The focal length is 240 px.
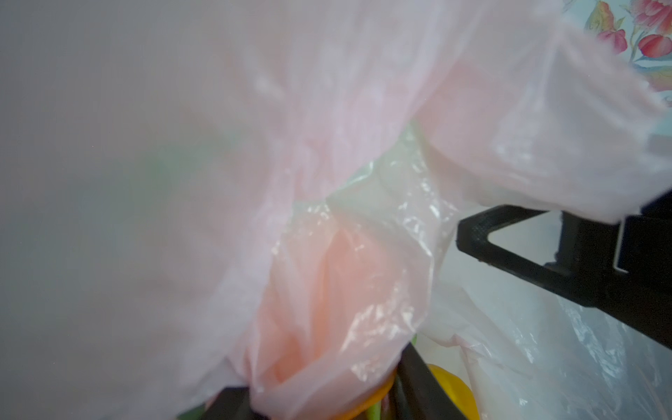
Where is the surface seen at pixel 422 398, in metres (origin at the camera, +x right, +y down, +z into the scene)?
(0.023, 0.046, 0.060)

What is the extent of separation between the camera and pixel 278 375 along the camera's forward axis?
0.076 m

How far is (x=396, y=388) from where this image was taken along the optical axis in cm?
7.6

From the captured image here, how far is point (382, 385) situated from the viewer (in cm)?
7.4

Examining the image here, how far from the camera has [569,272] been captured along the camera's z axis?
118mm

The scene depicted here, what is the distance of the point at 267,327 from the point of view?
0.086 metres

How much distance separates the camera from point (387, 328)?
0.258 feet

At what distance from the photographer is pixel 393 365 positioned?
7.6 centimetres

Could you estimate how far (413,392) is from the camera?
0.063 metres

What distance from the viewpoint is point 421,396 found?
6.1 cm
